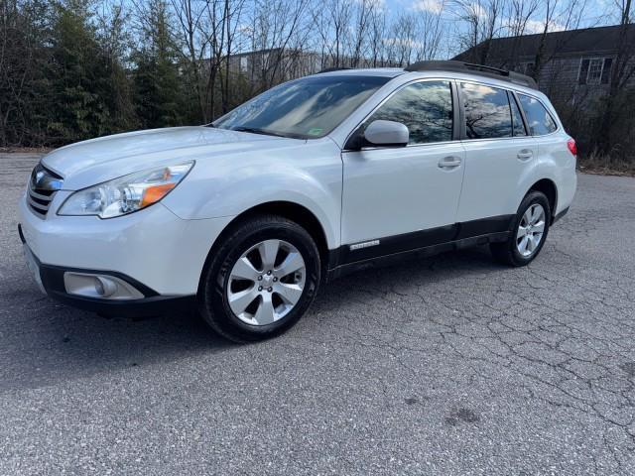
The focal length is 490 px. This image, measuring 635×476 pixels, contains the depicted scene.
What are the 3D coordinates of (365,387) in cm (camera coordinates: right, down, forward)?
(26, 81, 267)

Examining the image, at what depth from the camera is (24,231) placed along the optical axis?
294cm

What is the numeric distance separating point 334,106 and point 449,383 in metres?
2.04

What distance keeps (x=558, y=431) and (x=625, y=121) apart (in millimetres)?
18089

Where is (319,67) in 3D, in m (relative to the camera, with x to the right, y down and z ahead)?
(0.10, -6.52, 18.88)

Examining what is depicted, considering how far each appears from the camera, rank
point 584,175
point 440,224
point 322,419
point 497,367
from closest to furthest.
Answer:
point 322,419, point 497,367, point 440,224, point 584,175

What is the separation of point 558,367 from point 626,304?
5.06 ft

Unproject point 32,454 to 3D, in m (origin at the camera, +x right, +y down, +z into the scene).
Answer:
(-1.18, 0.90, 2.04)

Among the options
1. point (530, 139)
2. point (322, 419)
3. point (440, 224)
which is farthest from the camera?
point (530, 139)

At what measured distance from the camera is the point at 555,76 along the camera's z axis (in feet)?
59.9

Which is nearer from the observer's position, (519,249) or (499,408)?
(499,408)

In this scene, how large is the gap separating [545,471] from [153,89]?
15.0 metres

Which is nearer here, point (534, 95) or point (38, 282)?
point (38, 282)

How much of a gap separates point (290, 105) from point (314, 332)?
5.86 ft

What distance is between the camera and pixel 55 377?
2.62 m

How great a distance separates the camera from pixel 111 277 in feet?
8.25

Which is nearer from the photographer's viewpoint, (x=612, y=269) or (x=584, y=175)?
(x=612, y=269)

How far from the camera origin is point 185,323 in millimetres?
3326

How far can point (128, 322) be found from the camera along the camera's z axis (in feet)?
10.8

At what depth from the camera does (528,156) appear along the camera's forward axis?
4.57 m

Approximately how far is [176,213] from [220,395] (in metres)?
0.97

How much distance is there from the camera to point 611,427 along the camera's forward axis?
95.0 inches

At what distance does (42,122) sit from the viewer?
13344 mm
